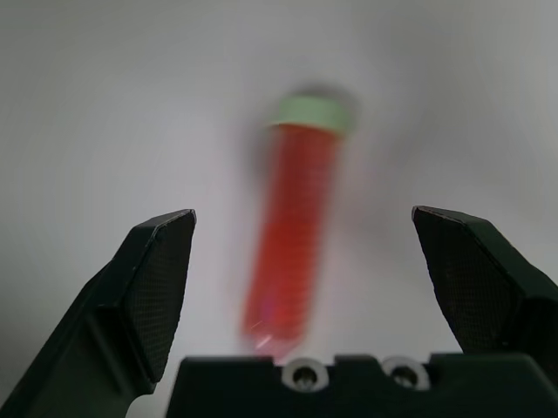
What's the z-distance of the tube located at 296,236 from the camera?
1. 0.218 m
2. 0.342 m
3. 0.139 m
3
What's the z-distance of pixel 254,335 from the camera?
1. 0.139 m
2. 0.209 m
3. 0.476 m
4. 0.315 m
1
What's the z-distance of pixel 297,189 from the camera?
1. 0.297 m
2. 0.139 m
2
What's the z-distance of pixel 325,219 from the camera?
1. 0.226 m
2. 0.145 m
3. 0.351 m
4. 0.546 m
2
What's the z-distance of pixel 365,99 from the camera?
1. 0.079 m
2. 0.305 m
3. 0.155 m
3
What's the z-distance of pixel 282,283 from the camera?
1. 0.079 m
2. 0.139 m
2
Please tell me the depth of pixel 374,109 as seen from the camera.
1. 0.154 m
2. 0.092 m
1
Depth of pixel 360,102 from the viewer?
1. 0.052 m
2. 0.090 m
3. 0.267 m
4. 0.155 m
4
